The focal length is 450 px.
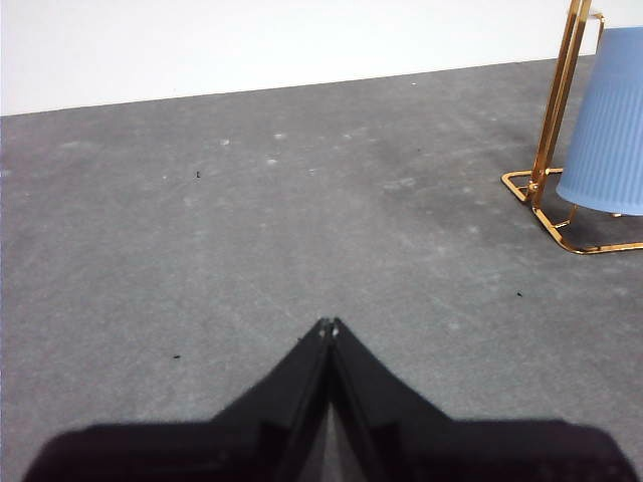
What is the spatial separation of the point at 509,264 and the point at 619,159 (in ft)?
0.31

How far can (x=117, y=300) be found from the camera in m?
0.31

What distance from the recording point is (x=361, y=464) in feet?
0.27

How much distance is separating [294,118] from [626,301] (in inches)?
16.81

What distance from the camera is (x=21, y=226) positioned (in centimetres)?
40.0

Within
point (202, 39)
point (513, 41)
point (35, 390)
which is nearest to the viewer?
point (35, 390)

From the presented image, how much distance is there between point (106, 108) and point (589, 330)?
2.151 ft

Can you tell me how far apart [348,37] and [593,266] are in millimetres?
510

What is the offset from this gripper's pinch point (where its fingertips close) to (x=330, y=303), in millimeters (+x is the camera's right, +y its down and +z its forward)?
(1, 14, 170)

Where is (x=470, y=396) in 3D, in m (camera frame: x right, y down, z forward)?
(0.074, 0.081, 0.240)

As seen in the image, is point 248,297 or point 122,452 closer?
point 122,452

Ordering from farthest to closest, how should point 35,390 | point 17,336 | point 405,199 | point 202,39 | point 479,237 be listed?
point 202,39, point 405,199, point 479,237, point 17,336, point 35,390

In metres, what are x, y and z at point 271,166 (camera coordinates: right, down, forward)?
(-0.060, -0.079, 0.477)

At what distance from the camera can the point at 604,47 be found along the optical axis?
28.3cm

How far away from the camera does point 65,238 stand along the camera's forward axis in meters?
0.38

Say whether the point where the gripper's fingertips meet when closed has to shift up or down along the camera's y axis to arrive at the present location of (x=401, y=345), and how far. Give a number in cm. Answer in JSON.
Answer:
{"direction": "down", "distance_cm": 3.5}

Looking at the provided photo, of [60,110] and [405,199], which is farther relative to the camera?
[60,110]

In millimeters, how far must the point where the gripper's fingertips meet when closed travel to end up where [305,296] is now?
178

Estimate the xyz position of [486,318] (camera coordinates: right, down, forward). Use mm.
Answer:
(98, 48, 286)

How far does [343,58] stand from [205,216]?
0.41 meters

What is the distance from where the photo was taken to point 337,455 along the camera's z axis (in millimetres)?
218

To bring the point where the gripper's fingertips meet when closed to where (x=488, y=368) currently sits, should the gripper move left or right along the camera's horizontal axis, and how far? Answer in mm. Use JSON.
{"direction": "right", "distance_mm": 89}

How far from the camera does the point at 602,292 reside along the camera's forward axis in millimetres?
299

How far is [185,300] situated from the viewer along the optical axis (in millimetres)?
312

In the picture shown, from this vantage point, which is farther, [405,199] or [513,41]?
[513,41]

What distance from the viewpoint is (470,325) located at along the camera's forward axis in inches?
11.08

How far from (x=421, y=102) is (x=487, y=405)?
1.531 feet
